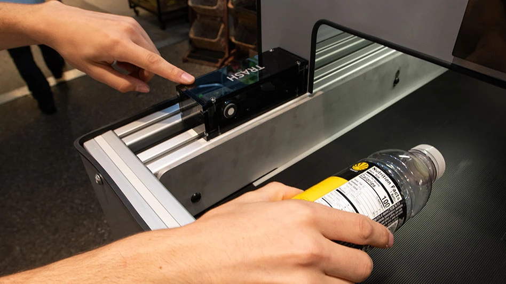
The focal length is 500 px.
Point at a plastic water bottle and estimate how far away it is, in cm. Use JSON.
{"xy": [382, 185], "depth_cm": 44.1}
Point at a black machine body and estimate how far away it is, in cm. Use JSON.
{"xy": [243, 90], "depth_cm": 57.8}
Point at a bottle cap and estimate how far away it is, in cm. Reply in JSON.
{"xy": [434, 158], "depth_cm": 50.9}
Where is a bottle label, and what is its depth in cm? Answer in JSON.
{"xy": [362, 194], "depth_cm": 42.9}
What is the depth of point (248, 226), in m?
0.358
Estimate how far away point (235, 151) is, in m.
0.593
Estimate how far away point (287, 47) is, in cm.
64.5
